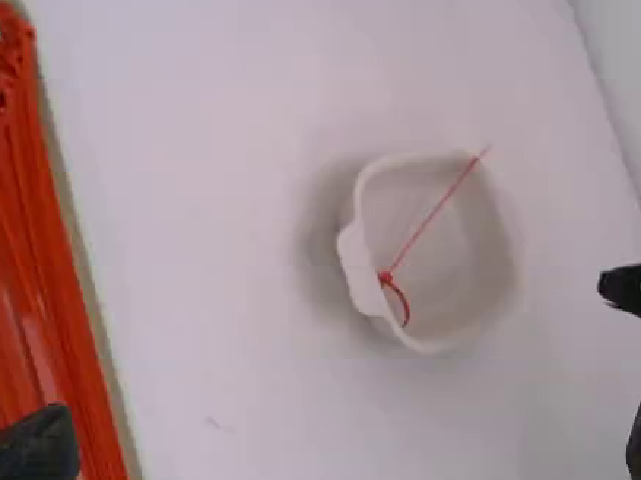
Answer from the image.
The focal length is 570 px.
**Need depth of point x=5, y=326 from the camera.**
around 25.2 centimeters

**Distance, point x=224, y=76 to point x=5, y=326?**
around 20.8 centimeters

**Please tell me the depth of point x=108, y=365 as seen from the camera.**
around 27.9 centimeters

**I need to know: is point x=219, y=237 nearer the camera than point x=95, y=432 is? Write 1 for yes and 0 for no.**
0

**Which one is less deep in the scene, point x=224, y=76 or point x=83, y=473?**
point x=83, y=473

